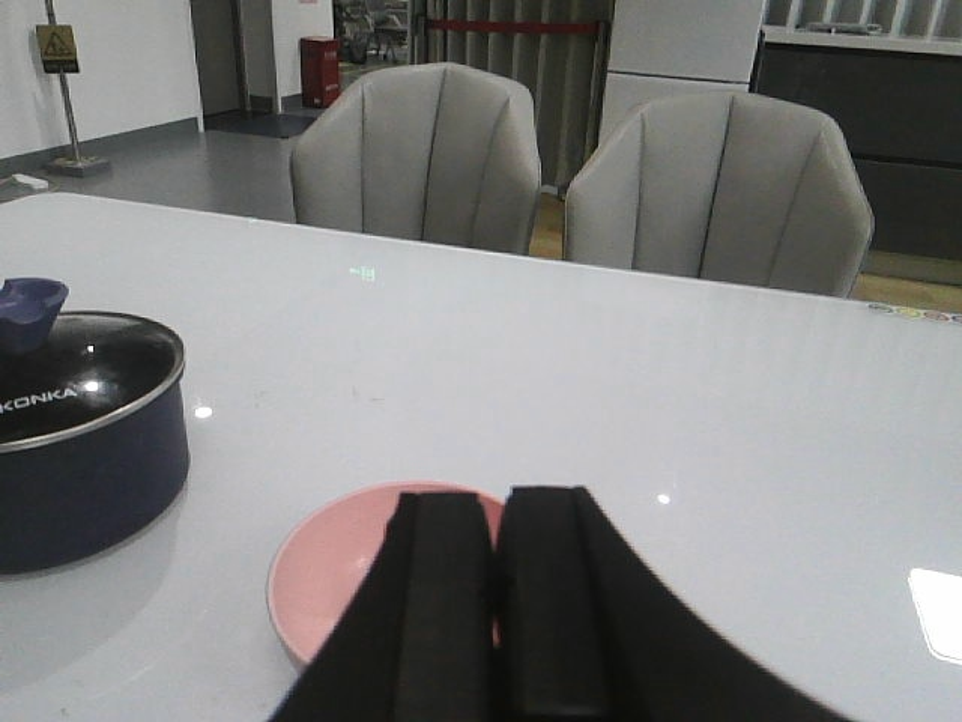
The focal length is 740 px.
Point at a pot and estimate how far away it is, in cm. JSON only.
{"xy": [95, 459], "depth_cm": 39.5}
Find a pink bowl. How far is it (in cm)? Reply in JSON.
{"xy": [322, 560], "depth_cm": 37.3}
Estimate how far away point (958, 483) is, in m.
0.55
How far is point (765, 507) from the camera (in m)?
0.51
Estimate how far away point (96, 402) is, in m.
0.40
